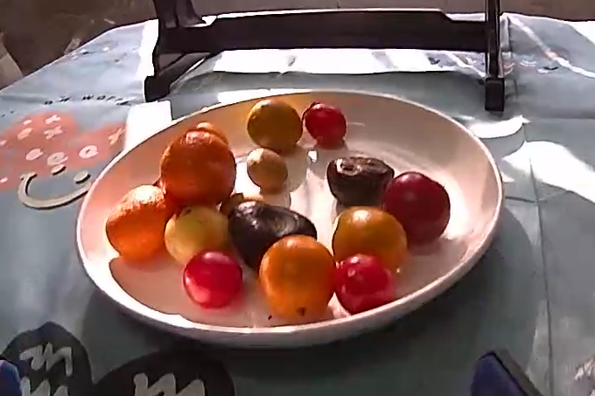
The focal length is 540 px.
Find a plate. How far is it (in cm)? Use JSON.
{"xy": [409, 135], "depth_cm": 37.2}
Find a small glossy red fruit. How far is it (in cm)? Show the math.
Pixel: (366, 286)
Edge pixels: (335, 291), (391, 272)
Apparent span = sqrt((391 - 335)^2 + (291 - 272)^2) = 59 px
Physical span ≈ 2.6 cm
Distance = focal length * physical span / apparent span = 540 * 2.6 / 59 = 23.8 cm
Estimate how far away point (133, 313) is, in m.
0.24
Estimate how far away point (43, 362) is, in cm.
27.3
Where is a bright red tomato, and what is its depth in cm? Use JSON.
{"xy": [326, 123], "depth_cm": 39.1}
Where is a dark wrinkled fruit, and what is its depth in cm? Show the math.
Pixel: (254, 226)
Edge pixels: (233, 244), (293, 210)
Apparent span = sqrt((293 - 233)^2 + (244 - 210)^2) = 69 px
Physical span ≈ 3.8 cm
Distance = focal length * physical span / apparent span = 540 * 3.8 / 69 = 29.7 cm
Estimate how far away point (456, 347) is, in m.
0.23
